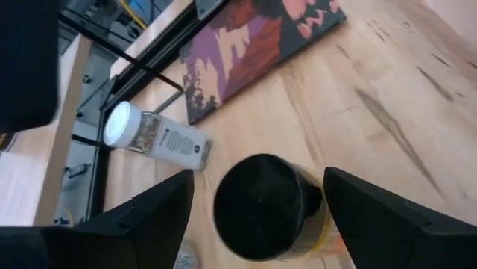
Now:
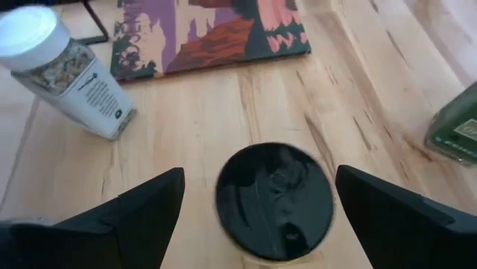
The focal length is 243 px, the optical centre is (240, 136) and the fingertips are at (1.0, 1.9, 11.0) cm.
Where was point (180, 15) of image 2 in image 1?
[222, 45]
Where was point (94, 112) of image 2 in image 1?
[177, 155]
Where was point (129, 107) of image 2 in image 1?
[204, 141]
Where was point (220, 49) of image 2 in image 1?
[259, 60]
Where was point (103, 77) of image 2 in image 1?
[174, 128]
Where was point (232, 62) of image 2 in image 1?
[272, 67]
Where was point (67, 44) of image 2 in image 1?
[140, 118]
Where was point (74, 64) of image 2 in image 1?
[151, 129]
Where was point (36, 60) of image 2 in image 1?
[129, 136]
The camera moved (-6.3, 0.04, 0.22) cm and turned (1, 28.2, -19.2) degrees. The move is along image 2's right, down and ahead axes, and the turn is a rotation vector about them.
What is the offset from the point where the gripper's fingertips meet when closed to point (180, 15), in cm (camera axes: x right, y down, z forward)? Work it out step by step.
Match in image 1: (222, 45)
Lens distortion: small
Corrected for the turn = (222, 45) rotated by (-1, -28.2, 19.2) degrees = (127, 15)
Parallax in x = 127 - 180 = -53 px
Pixels from centre = 127 - 240 = -113 px
Depth = (focal length · move right - pixels from centre · move ahead) / parallax = (243 · (-6.3) - (-113) · 0.22) / (-53) = (-1530.9 - (-24.86)) / (-53) = -1506.04 / (-53) = 28.4 cm
Right of the camera ≈ -7.1 cm
Down from the camera ≈ -14.3 cm
From the fingertips = (right, down, depth) - fingertips = (-7.1, -14.3, 28.4) - (1.0, 1.9, 11.0) = (-8.1, -16.2, 17.4) cm
Between the fingers? no
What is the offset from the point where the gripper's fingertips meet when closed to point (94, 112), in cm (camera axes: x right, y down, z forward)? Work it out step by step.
Match in image 1: (177, 155)
Lens distortion: small
Corrected for the turn = (177, 155) rotated by (-1, -28.2, 19.2) degrees = (13, 113)
Parallax in x = 13 - 94 = -81 px
Pixels from centre = 13 - 240 = -227 px
Depth = (focal length · move right - pixels from centre · move ahead) / parallax = (243 · (-6.3) - (-227) · 0.22) / (-81) = (-1530.9 - (-49.94)) / (-81) = -1480.96 / (-81) = 18.3 cm
Right of the camera ≈ -11.2 cm
Down from the camera ≈ -1.9 cm
From the fingertips = (right, down, depth) - fingertips = (-11.2, -1.9, 18.3) - (1.0, 1.9, 11.0) = (-12.2, -3.8, 7.3) cm
Between the fingers? no
